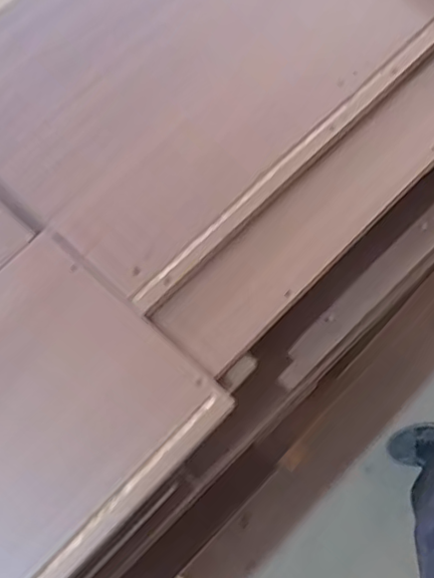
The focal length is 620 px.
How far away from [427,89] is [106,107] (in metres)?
0.40

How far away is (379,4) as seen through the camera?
83.6cm

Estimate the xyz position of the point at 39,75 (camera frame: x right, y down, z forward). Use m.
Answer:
(-0.211, -0.254, 0.860)

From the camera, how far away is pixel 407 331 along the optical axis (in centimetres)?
158.0

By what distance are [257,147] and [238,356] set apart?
0.870ft

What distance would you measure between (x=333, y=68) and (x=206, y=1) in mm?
192

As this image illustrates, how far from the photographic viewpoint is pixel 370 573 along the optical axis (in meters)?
1.33

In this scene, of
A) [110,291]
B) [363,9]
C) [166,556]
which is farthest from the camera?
[166,556]

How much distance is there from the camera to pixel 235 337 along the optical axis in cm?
71.9

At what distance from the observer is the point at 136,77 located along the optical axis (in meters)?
0.86

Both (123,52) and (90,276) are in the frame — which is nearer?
(90,276)

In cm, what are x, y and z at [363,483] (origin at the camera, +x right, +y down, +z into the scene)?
(35.5, 47.3, 141.5)

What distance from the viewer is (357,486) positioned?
1.42 m

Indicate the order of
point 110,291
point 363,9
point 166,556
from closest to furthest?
point 110,291 < point 363,9 < point 166,556

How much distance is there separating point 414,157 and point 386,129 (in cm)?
4.8

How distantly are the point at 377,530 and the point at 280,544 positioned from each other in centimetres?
23.6

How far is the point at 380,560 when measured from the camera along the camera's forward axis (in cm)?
133.9

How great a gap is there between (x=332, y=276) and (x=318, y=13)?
1.066 ft

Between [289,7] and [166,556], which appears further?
[166,556]

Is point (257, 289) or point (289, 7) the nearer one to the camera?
point (257, 289)

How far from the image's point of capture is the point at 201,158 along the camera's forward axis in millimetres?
809

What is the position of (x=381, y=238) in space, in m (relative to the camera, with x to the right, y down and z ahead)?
(0.226, -0.067, 0.841)

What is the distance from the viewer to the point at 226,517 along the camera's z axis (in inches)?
55.65
